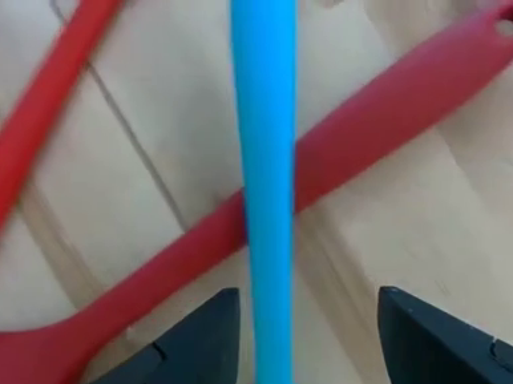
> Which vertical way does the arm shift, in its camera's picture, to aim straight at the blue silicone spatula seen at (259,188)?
up
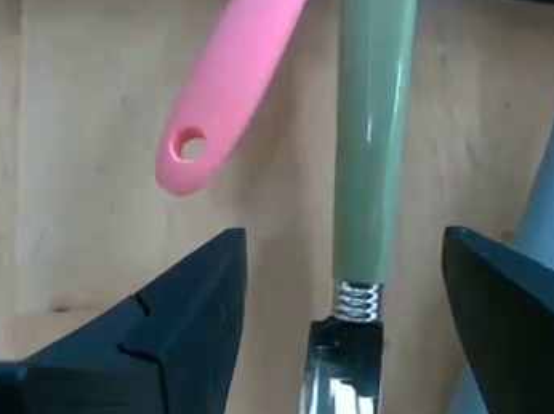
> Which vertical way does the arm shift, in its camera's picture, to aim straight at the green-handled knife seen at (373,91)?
up
